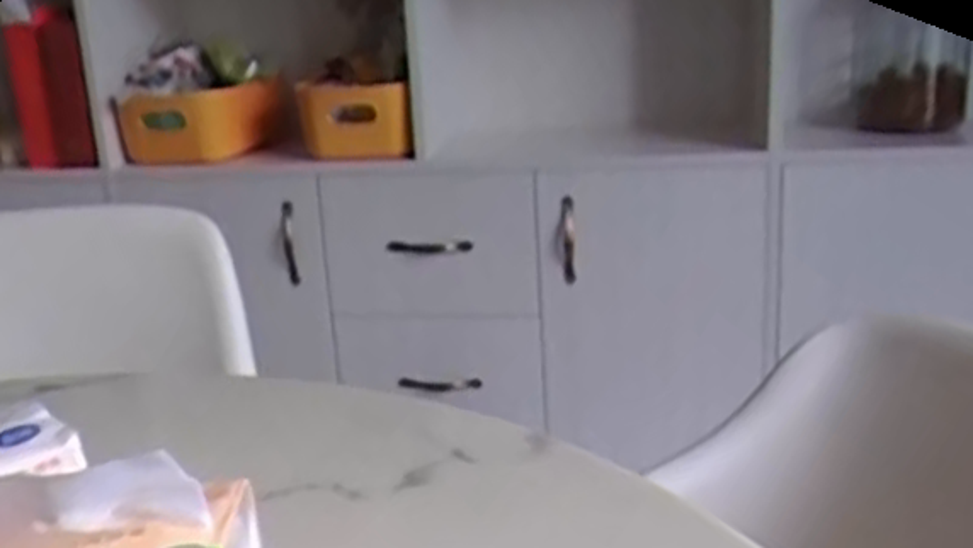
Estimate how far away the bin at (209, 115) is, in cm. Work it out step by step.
Edges: (120, 134), (278, 115)
Actual size ≈ 29.1 cm
Size in pixels = √((278 − 120)² + (134 − 115)²) = 159 px
Focal length ≈ 1010 px
Depth = focal length × actual size ÷ size in pixels = 1010 × 29.1 ÷ 159 = 184.8 cm
